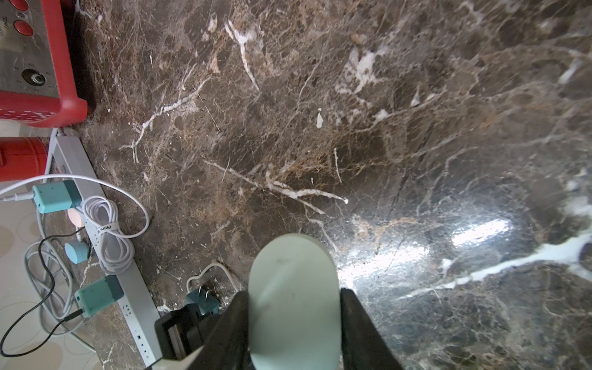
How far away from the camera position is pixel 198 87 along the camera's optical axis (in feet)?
0.760

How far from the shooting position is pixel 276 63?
0.604 feet

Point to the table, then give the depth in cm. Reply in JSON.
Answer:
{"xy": [416, 128], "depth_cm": 14.5}

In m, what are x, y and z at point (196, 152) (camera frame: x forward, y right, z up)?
(0.252, -0.120, 0.035)

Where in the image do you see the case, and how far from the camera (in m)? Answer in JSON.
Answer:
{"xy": [292, 272], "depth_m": 0.088}

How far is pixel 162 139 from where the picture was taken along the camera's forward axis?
0.277 metres

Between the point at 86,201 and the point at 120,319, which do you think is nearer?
the point at 86,201

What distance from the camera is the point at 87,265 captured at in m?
0.493

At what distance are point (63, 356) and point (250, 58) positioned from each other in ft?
2.997

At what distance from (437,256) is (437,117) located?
94 mm

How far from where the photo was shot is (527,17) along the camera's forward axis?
0.370 ft

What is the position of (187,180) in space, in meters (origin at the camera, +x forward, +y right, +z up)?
(0.268, -0.140, 0.004)

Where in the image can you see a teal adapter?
(202, 300)

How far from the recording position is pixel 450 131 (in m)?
0.137

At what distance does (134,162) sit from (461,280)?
0.415 meters

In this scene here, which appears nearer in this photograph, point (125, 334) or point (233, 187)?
point (233, 187)

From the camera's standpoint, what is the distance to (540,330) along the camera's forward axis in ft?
0.439

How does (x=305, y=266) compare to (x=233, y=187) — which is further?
(x=233, y=187)

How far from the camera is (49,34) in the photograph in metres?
0.287

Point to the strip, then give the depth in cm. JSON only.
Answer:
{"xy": [137, 297], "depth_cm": 35.3}

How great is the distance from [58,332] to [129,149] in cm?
66.6
